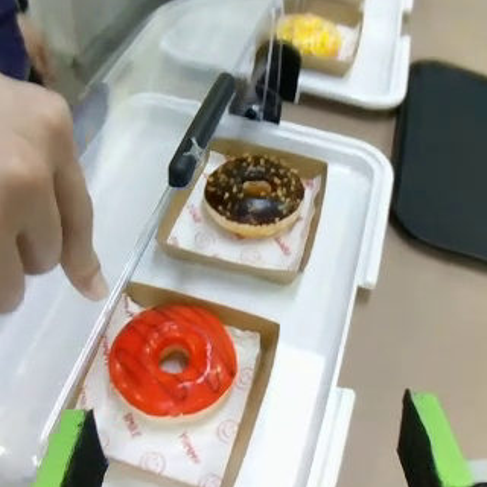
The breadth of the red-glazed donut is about 9 cm.
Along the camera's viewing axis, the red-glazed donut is 40 cm out.
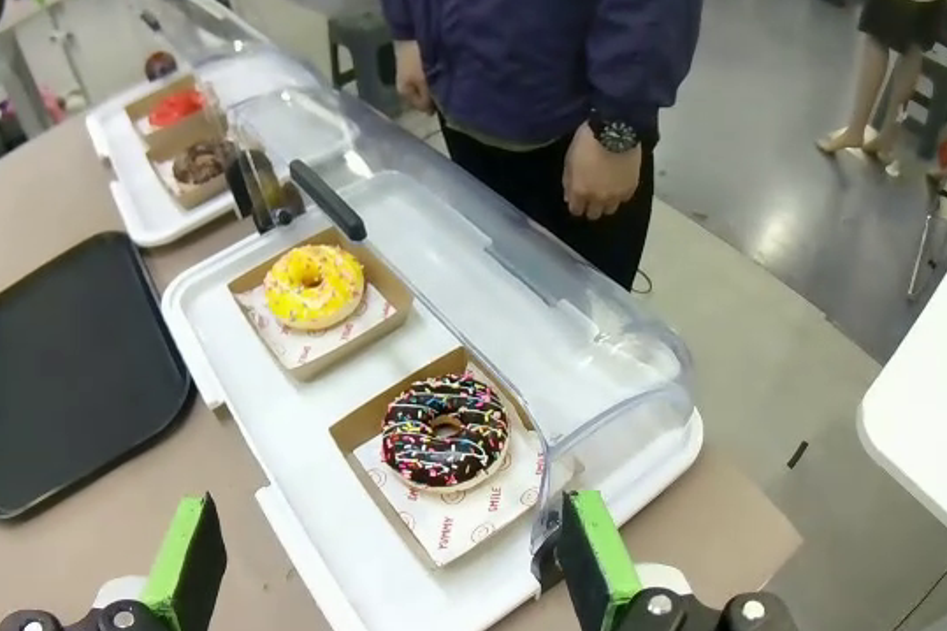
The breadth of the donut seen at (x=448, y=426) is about 9 cm.
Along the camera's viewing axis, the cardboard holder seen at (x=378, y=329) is 55 cm out.
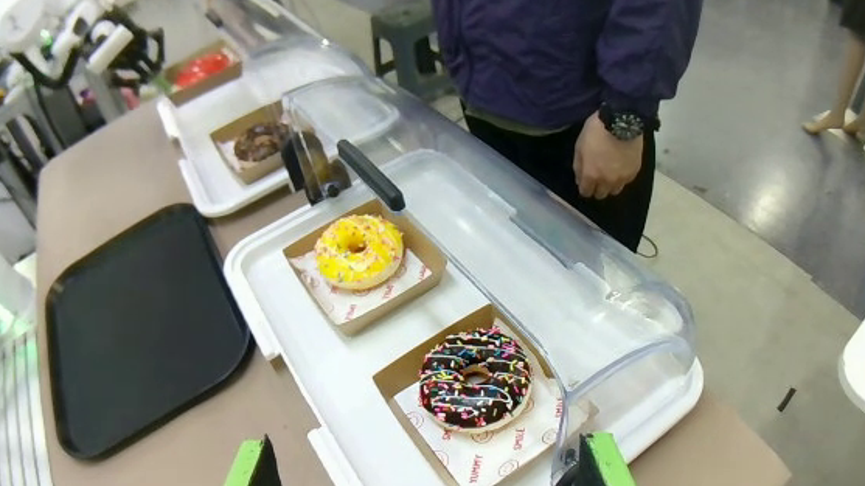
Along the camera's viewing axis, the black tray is 59 cm out.
